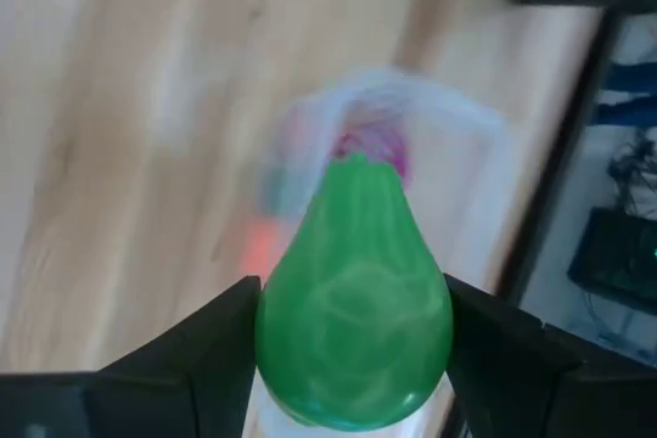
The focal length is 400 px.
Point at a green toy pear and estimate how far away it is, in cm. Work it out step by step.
Location: (353, 324)
Edge pixels: (281, 260), (451, 348)
Size in the image = √((451 − 281)² + (348 − 260)²) = 191 px
Real size ≈ 4.2 cm
Distance = focal length × real size / size in the image = 400 × 4.2 / 191 = 8.8 cm
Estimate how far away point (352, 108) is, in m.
0.254
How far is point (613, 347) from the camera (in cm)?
274.4
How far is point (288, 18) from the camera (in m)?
0.216
